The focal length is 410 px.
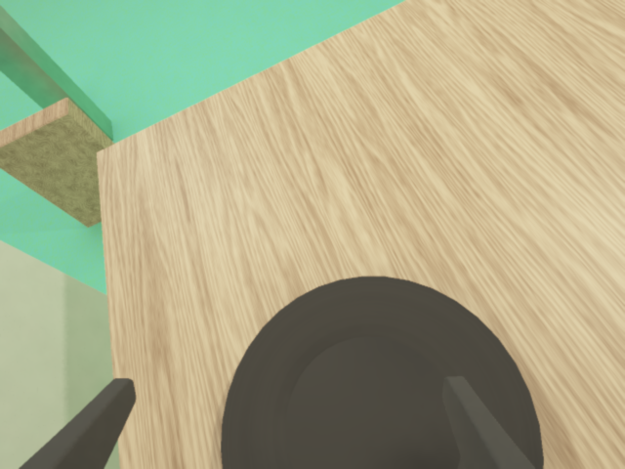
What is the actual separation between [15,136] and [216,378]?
1257 millimetres

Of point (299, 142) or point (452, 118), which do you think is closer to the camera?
point (452, 118)

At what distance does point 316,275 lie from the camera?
451 mm

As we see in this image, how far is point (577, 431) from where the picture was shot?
324 millimetres

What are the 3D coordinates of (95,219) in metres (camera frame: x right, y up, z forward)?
(-0.857, 0.060, 1.627)

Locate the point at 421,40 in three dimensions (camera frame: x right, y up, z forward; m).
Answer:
(0.154, 0.274, 0.584)

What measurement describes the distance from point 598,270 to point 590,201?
0.074 meters

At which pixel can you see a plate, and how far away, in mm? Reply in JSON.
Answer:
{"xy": [368, 382], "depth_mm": 380}

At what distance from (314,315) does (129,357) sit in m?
0.222

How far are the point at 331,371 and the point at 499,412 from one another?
146 millimetres

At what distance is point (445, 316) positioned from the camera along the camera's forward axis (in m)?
0.377

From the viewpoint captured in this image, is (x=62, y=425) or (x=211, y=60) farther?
(x=211, y=60)

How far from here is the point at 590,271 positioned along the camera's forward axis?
1.241 ft

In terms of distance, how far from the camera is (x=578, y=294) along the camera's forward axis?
14.62 inches

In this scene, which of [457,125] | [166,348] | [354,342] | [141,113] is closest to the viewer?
[354,342]

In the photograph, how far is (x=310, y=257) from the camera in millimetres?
464

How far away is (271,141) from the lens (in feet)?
1.864

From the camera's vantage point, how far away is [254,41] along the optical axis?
196.0 centimetres
